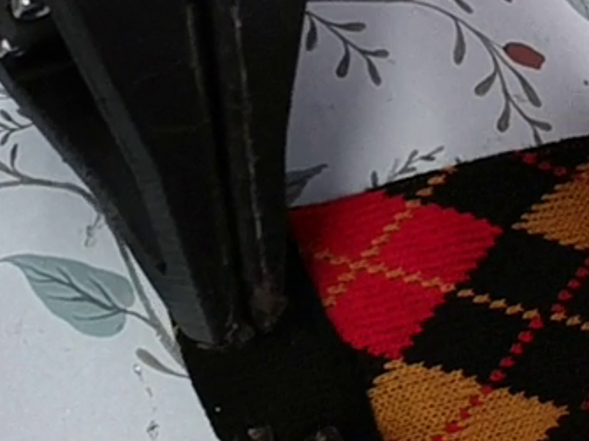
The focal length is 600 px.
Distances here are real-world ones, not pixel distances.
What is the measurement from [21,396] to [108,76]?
3.06 inches

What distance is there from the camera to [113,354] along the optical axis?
11.8 cm

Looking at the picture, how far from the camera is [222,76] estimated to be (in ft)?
0.282

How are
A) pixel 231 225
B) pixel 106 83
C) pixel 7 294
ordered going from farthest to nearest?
pixel 7 294, pixel 231 225, pixel 106 83

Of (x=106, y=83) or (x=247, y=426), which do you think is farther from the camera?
(x=247, y=426)

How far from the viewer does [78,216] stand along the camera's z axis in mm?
130

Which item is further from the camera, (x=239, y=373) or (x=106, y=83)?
(x=239, y=373)

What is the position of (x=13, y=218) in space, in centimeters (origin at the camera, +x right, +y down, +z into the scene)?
(-6.6, 0.1, 13.0)

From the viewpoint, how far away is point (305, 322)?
0.366ft

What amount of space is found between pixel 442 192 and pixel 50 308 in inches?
3.39

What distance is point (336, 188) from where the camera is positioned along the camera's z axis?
0.132 meters

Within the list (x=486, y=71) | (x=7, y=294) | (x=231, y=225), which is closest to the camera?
(x=231, y=225)

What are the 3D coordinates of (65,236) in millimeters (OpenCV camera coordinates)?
(-51, 4, 128)

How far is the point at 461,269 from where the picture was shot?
11.4 cm

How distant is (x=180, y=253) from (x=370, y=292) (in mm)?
41

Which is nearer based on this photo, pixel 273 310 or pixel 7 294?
pixel 273 310

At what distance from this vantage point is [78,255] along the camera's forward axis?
126 millimetres

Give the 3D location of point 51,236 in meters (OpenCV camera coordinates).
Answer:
(-0.055, 0.004, 0.128)

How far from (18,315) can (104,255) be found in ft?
0.078

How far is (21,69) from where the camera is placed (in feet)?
0.335

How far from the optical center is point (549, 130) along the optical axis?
136 millimetres

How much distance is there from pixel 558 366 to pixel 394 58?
0.083 m

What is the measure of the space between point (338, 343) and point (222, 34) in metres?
0.060
